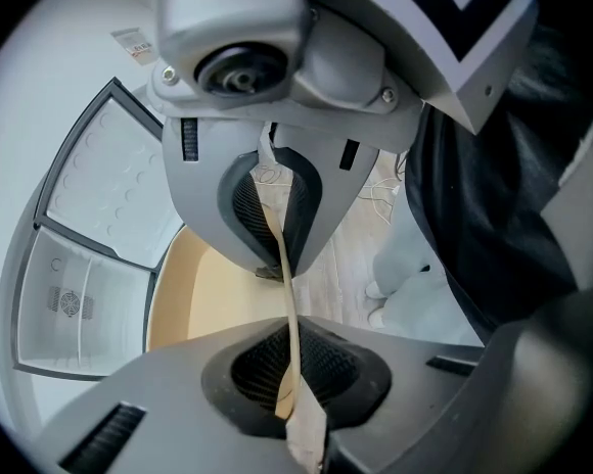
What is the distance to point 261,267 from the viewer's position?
11.5 centimetres

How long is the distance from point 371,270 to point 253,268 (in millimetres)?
1042

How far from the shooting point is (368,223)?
1113 millimetres

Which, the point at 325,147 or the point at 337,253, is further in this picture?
the point at 337,253

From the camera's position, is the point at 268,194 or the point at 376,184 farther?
the point at 268,194

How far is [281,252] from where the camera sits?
0.114 metres

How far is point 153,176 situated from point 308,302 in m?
1.109

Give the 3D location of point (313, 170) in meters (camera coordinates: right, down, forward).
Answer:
(0.009, -0.037, 0.081)

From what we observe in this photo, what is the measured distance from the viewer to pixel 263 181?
5.679 ft

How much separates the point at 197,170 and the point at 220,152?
15mm

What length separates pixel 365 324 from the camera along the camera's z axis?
85.8 centimetres

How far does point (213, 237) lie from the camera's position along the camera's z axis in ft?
0.307

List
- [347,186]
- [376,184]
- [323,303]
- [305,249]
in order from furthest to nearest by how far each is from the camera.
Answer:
1. [376,184]
2. [323,303]
3. [305,249]
4. [347,186]

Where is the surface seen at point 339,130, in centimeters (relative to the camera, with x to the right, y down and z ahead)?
(2.0, -4.9, 6.2)

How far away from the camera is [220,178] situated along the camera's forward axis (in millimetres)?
70

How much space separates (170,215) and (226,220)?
1.755 ft

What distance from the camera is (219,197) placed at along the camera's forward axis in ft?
0.251

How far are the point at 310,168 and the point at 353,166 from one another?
2.5 centimetres

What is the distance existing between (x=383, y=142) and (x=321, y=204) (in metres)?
0.050

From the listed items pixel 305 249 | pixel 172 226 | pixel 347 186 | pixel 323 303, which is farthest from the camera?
pixel 323 303

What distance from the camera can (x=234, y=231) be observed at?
0.094 m

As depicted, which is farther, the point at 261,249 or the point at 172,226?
the point at 172,226

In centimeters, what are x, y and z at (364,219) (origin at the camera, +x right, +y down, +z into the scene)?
(52.5, -13.9, 113.6)
